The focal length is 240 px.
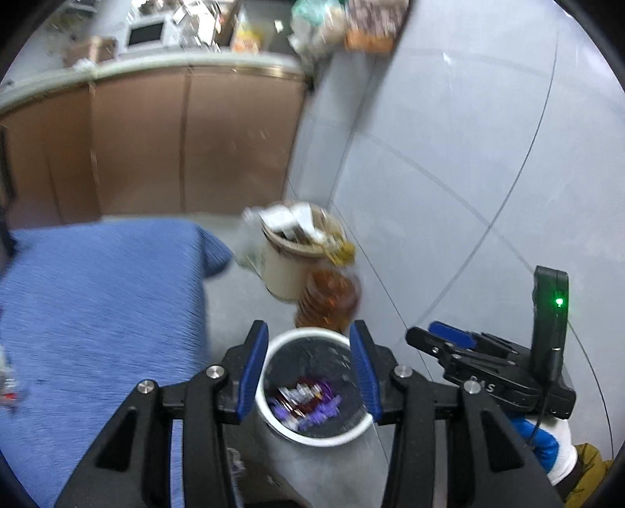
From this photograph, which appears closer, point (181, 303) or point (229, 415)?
point (229, 415)

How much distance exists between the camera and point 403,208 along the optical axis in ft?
1.70

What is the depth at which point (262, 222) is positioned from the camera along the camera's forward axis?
2.336 feet

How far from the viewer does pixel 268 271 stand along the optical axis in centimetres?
82.0

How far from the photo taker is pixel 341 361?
50.3 cm

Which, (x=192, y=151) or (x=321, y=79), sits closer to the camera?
(x=321, y=79)

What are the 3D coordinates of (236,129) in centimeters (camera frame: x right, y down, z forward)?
(-27.7, -50.1, 77.8)

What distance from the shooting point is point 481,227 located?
12.72 inches

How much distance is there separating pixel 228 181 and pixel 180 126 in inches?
12.61

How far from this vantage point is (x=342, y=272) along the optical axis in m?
0.73

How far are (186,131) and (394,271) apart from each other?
2.828 feet

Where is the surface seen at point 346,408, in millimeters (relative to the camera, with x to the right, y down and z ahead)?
(85, 335, 475)

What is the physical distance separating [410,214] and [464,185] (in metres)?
0.16

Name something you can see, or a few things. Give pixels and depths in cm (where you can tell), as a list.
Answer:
- white bin [274, 414]
- oil bottle [328, 301]: 64.6 cm
- beige bucket [279, 270]: 76.4 cm
- counter [164, 67]

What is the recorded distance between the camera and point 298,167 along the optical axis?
0.85 m

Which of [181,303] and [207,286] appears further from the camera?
[207,286]

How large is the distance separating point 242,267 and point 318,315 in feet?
1.36

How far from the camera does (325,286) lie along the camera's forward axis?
2.202 feet
